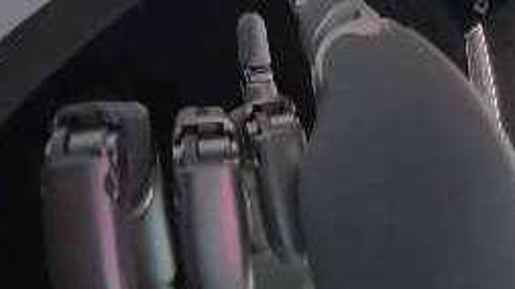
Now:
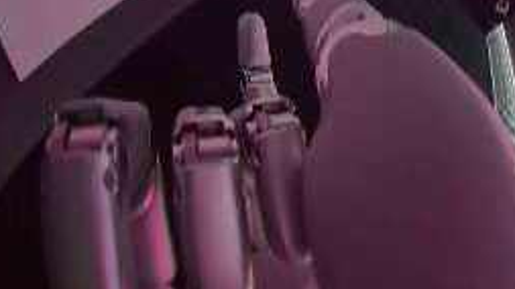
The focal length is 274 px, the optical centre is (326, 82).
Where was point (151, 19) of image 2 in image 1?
[115, 1]
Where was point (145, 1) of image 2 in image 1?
out of view
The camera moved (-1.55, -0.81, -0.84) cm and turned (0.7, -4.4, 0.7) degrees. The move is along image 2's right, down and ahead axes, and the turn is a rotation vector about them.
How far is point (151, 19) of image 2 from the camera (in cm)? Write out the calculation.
In image 1: (115, 1)
Lens distortion: too large to triangulate
Depth ≈ 27.4 cm
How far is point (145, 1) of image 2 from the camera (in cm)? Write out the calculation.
In image 1: out of view, so can't triangulate
Depth ≈ 23.9 cm
